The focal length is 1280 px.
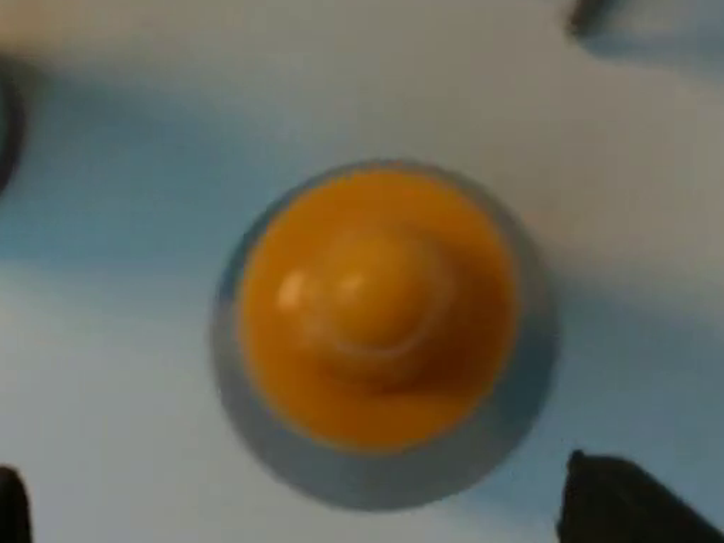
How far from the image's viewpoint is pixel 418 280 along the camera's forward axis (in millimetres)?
142

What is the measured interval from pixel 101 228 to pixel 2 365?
1.56 inches

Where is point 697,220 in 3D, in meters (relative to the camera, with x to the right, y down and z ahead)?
(0.076, -0.012, 0.300)

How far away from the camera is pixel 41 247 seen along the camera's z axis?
301mm

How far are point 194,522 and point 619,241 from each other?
0.381ft

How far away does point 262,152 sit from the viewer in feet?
1.00

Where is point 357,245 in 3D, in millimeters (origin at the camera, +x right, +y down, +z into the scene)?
(0, -3, 144)

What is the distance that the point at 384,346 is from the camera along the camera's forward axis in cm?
14.2

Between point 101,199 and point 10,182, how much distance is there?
2.3 centimetres

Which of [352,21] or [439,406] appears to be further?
[352,21]

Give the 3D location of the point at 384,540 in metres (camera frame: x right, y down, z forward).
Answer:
(0.005, 0.060, 0.292)

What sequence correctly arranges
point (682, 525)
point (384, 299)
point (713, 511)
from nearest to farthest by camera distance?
point (682, 525)
point (384, 299)
point (713, 511)

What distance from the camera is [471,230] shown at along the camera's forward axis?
0.515ft

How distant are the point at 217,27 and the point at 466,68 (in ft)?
0.20

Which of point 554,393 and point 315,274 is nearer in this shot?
point 315,274

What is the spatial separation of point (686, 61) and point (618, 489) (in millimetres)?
215

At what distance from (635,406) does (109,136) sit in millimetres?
137

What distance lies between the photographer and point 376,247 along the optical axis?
0.14 meters

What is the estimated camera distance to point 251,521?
0.29 metres

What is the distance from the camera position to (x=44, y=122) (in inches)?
12.02

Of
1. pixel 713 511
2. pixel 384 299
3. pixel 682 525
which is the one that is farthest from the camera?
pixel 713 511

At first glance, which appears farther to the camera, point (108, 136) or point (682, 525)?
point (108, 136)

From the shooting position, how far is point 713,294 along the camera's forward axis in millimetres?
298
